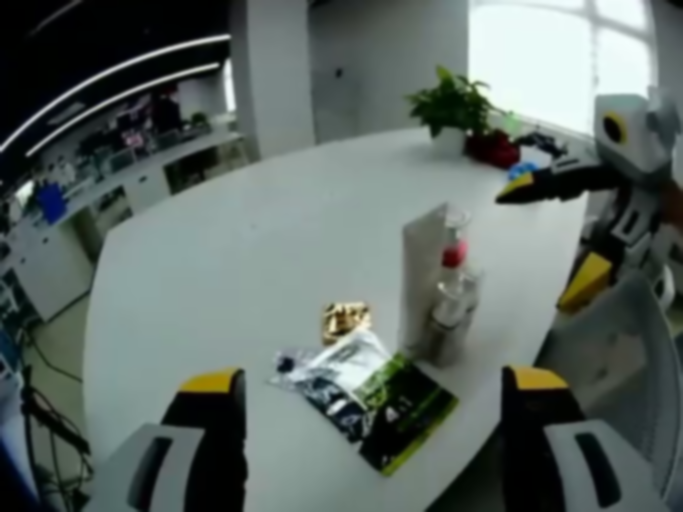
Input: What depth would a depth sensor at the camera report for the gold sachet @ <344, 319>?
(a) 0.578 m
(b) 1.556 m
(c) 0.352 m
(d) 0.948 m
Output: c
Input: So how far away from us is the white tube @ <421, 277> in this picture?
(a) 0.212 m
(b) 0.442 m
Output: a
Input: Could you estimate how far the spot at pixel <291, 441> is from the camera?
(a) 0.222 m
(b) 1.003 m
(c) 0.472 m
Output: a
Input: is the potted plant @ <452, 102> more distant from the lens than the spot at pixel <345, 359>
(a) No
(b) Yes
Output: b
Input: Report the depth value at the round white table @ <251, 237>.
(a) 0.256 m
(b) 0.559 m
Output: b
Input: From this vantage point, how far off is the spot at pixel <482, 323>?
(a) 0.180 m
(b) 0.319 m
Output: b
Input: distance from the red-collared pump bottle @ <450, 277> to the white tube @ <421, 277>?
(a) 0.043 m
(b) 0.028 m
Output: a
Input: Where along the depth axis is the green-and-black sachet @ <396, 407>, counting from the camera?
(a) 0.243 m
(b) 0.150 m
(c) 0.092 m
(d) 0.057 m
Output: a
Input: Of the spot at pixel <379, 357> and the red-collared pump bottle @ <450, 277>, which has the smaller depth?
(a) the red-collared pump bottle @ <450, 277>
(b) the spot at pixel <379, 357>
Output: a
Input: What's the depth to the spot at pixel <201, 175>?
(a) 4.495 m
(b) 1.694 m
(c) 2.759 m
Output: c
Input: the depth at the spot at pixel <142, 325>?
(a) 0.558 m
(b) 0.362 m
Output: b
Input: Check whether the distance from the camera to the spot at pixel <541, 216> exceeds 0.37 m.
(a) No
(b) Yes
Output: b
